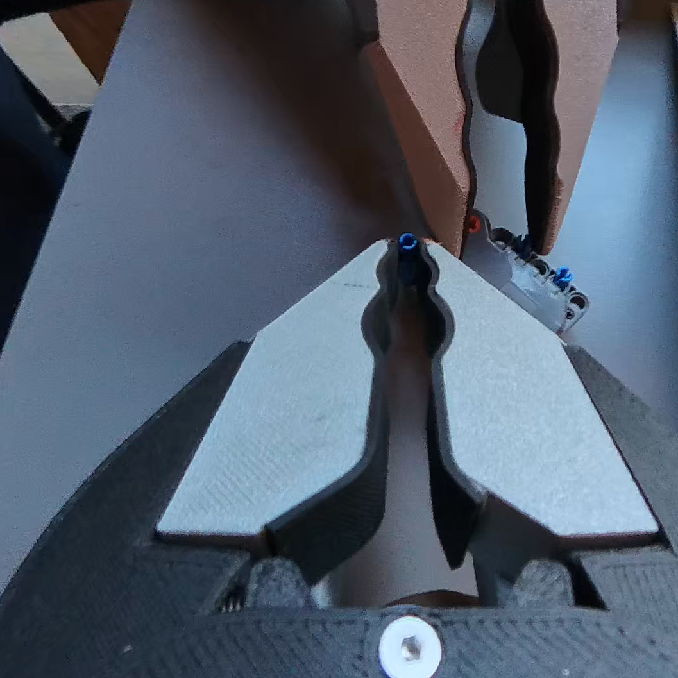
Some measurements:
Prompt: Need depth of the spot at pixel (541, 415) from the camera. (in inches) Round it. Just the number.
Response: 3

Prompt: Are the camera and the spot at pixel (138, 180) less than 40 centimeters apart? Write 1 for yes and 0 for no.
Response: 1

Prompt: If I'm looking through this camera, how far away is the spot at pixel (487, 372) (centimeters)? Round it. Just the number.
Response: 9

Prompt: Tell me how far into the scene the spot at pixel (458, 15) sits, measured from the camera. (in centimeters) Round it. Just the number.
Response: 12

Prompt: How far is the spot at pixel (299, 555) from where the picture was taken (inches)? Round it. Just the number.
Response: 3

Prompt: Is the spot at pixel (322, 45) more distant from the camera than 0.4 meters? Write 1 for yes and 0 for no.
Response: 0

